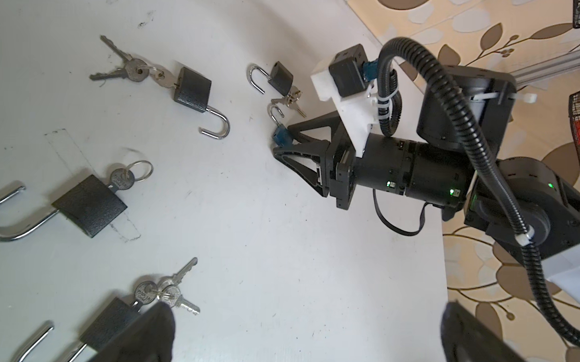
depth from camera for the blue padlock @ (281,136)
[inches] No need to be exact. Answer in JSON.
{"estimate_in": 13}
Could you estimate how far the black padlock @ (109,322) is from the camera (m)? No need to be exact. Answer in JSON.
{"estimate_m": 0.20}
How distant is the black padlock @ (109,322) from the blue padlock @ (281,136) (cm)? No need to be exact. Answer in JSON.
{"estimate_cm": 22}
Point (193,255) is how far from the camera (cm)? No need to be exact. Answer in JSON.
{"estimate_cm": 25}
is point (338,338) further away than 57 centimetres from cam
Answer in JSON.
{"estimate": false}
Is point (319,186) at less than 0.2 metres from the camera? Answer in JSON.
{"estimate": false}
